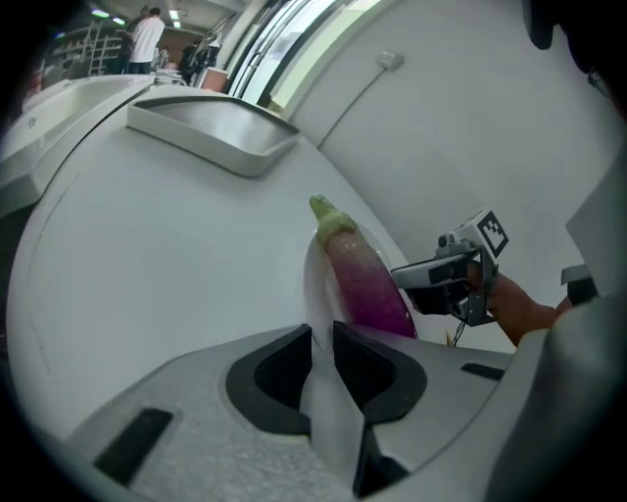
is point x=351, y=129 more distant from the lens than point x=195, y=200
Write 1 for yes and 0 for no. 1
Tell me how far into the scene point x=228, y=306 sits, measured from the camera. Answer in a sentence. From the lens, point x=228, y=306 is about 0.093 metres away.
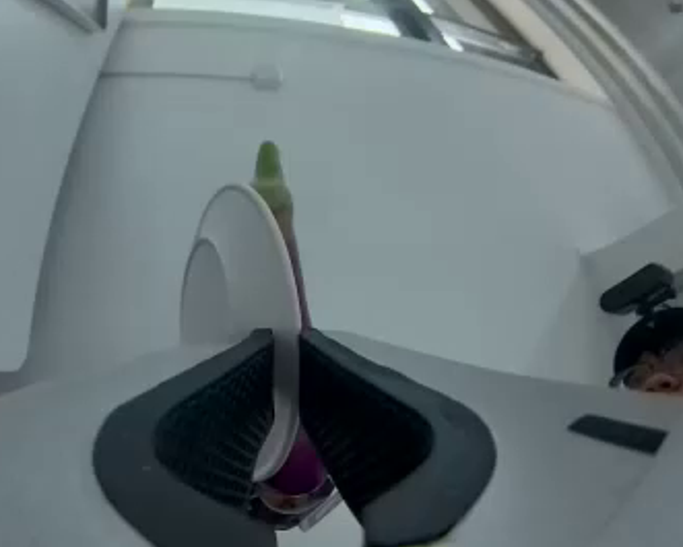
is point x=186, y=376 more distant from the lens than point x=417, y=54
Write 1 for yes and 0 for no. 0
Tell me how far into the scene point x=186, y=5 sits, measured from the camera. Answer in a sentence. From the lens, point x=186, y=5 is about 1.170 metres away.
